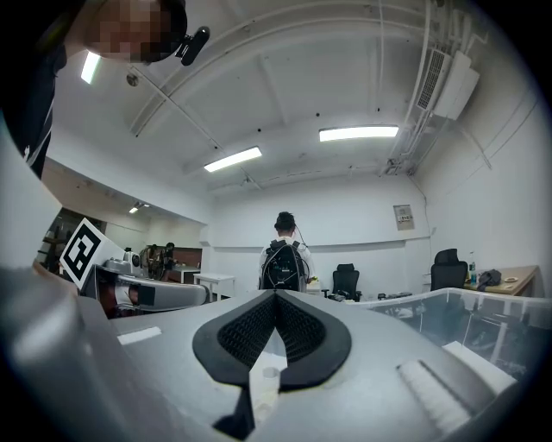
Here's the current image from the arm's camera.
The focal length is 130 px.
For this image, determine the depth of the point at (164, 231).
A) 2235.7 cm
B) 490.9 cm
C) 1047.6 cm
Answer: B
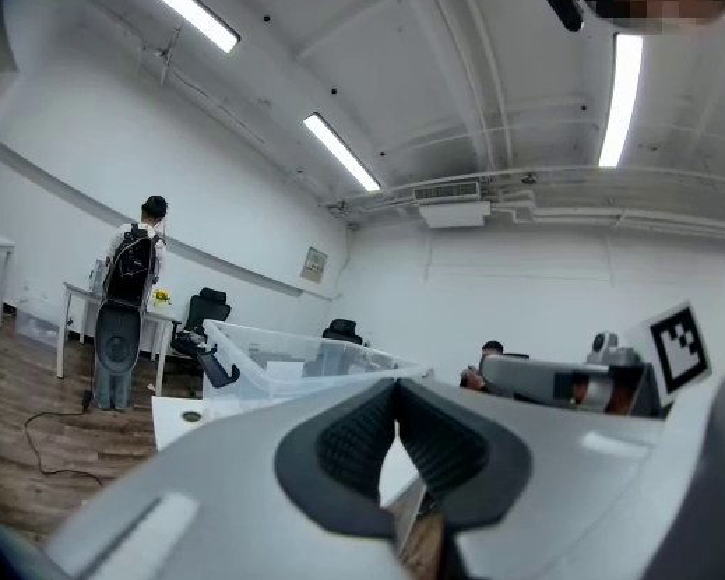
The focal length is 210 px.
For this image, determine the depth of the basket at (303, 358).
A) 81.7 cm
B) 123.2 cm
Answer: A
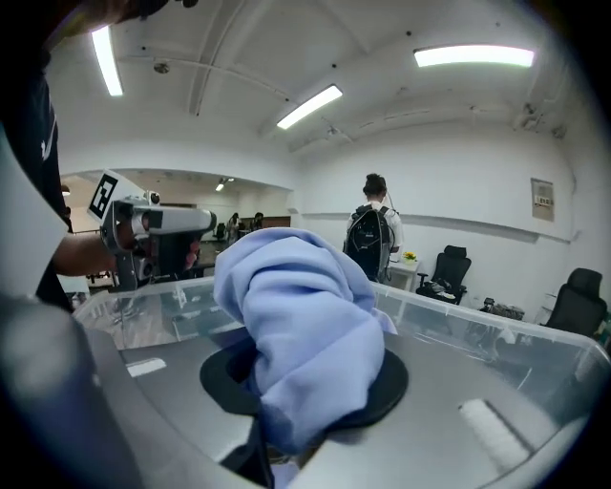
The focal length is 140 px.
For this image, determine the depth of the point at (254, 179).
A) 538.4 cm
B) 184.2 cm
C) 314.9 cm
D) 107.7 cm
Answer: C
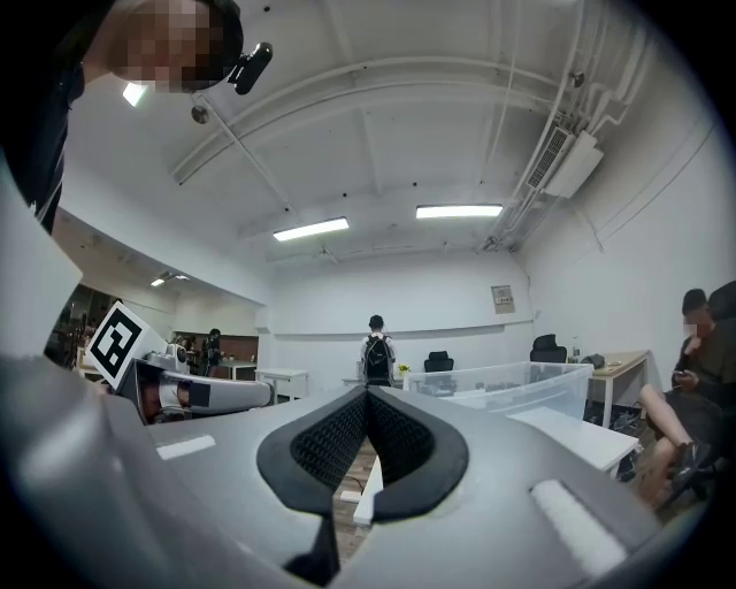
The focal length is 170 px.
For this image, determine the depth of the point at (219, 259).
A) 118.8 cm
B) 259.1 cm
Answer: B
